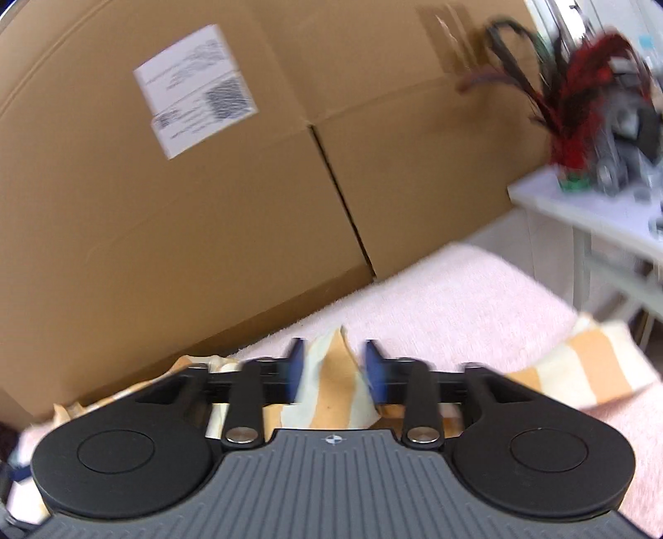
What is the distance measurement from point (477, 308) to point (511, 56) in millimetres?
260

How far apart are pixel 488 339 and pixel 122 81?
0.348m

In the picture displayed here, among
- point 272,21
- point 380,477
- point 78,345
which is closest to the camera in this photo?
point 380,477

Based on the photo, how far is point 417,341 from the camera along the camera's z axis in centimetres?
20.1

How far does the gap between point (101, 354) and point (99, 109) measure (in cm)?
30.1

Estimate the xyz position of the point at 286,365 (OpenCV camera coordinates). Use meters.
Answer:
(-0.015, 0.030, 0.090)

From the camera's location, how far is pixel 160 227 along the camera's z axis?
0.248m

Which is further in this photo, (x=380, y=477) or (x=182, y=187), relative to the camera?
(x=182, y=187)

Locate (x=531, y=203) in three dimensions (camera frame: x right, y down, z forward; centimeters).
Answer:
(22.0, -7.2, 28.7)

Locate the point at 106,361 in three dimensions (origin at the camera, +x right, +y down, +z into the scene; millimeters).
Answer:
(-306, 125, 313)

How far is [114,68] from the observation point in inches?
6.78

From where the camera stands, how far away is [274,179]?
0.249m

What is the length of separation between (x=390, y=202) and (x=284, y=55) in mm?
163

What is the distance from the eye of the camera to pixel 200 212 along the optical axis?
0.250m

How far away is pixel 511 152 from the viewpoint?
11.01 inches

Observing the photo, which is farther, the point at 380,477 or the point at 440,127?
the point at 440,127

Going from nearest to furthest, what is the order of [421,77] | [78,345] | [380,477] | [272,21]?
1. [380,477]
2. [272,21]
3. [421,77]
4. [78,345]

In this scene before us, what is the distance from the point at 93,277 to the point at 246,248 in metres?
0.183

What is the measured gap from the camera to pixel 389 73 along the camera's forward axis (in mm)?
220

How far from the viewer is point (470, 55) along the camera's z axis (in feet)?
0.732

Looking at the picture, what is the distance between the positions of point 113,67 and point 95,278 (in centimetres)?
21.6

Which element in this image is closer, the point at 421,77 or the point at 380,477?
the point at 380,477

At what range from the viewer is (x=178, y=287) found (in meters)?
0.284
